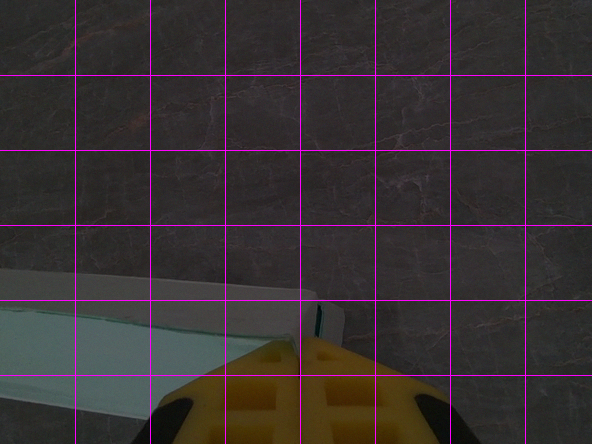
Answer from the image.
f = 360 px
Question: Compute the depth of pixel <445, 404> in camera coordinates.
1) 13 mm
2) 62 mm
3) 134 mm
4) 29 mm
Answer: 2

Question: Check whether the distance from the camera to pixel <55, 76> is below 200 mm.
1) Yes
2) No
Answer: 2

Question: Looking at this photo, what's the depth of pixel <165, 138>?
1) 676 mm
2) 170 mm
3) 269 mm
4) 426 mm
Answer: 3

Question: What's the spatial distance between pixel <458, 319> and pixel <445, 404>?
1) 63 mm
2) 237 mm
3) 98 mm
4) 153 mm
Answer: 4

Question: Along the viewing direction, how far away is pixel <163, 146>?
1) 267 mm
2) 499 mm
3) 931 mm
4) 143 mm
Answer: 1

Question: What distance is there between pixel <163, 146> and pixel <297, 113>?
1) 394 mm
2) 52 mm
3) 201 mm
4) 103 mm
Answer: 4

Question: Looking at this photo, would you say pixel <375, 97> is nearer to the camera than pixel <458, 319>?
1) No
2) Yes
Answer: 1

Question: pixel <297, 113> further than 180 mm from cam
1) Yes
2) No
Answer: 1

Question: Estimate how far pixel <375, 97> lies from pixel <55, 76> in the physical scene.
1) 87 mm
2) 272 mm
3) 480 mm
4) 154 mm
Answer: 2

